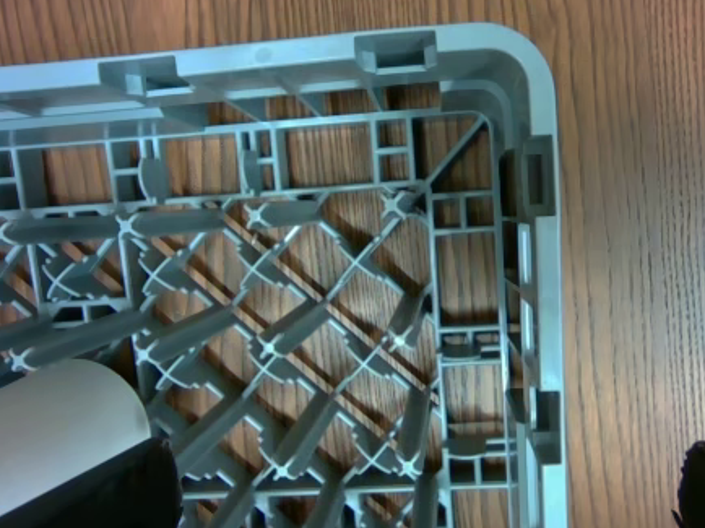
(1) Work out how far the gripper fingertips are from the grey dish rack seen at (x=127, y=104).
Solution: The grey dish rack is 217 mm away.
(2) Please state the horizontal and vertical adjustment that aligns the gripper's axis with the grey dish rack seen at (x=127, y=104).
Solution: It's 132 mm left and 44 mm up in the gripper's frame.
